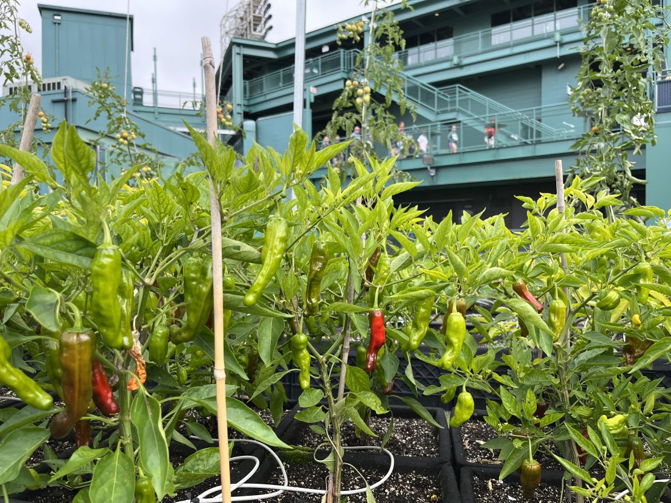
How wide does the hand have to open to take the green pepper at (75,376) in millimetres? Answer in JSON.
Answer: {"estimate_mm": 26}
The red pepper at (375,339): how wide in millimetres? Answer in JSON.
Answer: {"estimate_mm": 19}
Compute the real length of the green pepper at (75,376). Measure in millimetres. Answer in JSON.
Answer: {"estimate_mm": 116}
